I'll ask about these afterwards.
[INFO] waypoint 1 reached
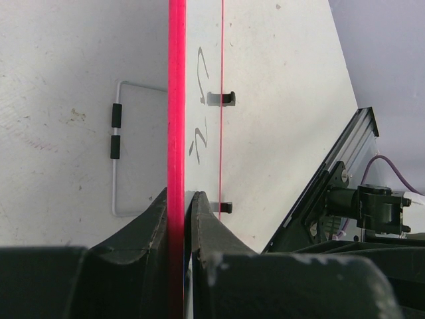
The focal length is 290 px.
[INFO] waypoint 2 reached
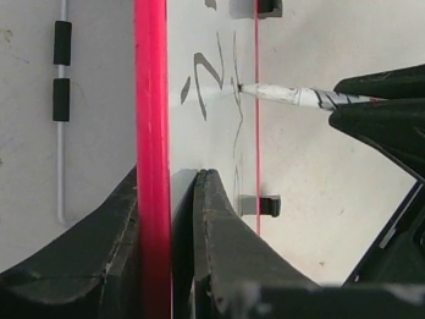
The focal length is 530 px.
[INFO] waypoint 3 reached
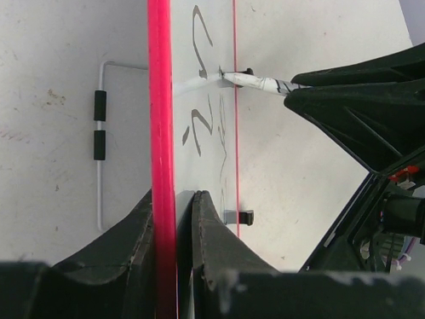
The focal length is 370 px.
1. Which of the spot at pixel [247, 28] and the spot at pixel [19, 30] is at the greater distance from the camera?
The spot at pixel [247, 28].
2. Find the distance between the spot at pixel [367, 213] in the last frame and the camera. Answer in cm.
58.3 cm.
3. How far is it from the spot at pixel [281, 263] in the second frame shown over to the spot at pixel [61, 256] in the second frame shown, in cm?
3.4 cm.
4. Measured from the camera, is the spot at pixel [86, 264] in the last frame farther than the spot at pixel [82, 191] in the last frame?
No.
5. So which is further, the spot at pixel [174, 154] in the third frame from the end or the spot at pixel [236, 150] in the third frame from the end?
The spot at pixel [236, 150] in the third frame from the end.
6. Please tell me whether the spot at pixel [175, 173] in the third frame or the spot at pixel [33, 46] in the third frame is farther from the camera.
The spot at pixel [33, 46] in the third frame.
